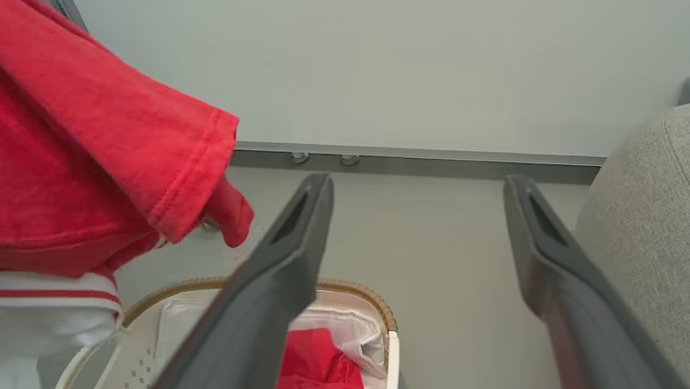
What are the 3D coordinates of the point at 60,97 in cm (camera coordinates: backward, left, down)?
(-18.2, 11.3, -3.9)

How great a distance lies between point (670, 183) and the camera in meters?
0.283

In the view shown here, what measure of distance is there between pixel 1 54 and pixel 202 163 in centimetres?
8.3

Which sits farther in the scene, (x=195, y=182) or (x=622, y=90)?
(x=622, y=90)

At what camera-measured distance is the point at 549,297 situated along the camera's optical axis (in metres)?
0.077

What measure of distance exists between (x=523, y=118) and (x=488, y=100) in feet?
0.215

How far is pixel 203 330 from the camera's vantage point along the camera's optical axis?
0.247 ft

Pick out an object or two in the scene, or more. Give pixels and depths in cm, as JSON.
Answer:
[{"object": "white liner", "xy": [346, 319], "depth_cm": 48.6}]

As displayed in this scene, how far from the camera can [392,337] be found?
41.0 centimetres

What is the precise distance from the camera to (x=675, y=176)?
0.283 metres

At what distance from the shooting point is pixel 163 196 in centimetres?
19.8

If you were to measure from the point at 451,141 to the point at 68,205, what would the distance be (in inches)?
23.49

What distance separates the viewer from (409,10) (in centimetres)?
57.6

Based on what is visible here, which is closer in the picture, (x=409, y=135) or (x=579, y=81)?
(x=579, y=81)

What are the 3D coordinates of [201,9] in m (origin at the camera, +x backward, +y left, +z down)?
(-0.661, 0.219, -0.283)

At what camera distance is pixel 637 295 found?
0.901ft

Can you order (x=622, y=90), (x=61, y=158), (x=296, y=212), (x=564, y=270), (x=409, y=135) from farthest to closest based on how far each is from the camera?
1. (x=409, y=135)
2. (x=622, y=90)
3. (x=61, y=158)
4. (x=296, y=212)
5. (x=564, y=270)

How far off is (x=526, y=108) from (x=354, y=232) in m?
0.342
